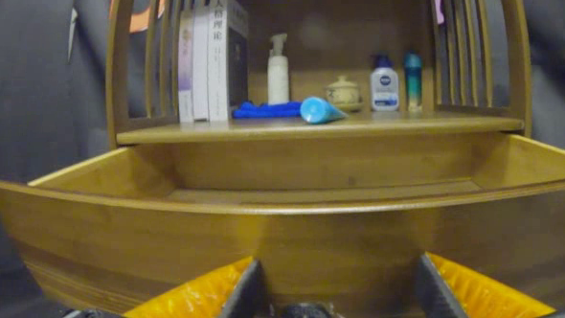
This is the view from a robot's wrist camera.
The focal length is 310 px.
1. From the camera, how far is the drawer at x=324, y=239? In inches, please. Just the number.
5.7
2. Depth-wise, the tabletop at x=319, y=125 or the spot at pixel x=328, y=259: which comes first?
spot at pixel x=328, y=259
3. Not the pixel distance, the real one: how far is the spot at pixel x=299, y=279 from the drawer at x=324, y=239? In inches, please. Just the number.
1.2
4. Q: distance between the spot at pixel x=164, y=135 and the tabletop at x=319, y=125? In inches, please. Just the number.
7.4
5. Which is closer to where the photo was taken from, the spot at pixel x=313, y=84 or the spot at pixel x=111, y=209?
spot at pixel x=111, y=209
